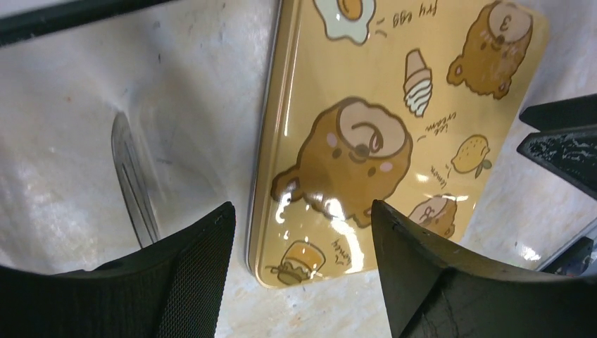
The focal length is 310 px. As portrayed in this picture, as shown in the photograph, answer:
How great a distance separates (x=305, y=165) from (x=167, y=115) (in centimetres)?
6.8

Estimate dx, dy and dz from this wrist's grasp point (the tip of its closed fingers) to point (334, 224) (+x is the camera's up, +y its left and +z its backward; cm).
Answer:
(-1.4, -1.9, -3.2)

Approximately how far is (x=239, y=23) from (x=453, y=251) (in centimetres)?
11.8

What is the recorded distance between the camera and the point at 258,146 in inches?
6.07

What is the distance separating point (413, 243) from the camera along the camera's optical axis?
0.094 meters

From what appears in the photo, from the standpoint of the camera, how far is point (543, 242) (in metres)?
0.364

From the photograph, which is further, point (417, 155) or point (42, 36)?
point (417, 155)

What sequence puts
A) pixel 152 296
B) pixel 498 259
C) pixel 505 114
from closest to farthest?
pixel 152 296 → pixel 505 114 → pixel 498 259

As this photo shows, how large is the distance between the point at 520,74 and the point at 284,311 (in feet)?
0.743

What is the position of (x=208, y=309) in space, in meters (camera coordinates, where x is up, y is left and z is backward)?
(-0.049, 0.033, -0.105)

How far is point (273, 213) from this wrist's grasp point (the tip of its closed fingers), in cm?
1.8

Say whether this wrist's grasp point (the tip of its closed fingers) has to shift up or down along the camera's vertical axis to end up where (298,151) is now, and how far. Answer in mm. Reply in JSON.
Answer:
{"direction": "up", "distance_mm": 28}

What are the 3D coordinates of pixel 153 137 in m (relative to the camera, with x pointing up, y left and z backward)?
(0.014, 0.065, -0.131)

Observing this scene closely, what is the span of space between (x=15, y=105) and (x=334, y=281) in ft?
0.654

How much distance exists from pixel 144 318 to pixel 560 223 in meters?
0.458

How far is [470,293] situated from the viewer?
0.062 metres

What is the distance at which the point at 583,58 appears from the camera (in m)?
0.248

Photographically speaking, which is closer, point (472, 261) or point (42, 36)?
point (472, 261)

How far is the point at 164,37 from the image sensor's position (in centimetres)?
11.9

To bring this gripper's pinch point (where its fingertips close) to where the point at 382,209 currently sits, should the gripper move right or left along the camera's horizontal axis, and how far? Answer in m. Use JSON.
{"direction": "right", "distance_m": 0.034}

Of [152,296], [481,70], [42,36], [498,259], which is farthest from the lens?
[498,259]

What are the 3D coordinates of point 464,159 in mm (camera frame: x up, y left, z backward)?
(7, -112, -211)

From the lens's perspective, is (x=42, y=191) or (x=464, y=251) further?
(x=42, y=191)

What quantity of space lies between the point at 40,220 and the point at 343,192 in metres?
0.141

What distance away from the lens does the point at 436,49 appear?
16.3 cm

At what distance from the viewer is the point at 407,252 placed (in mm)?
98

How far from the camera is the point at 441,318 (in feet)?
0.246
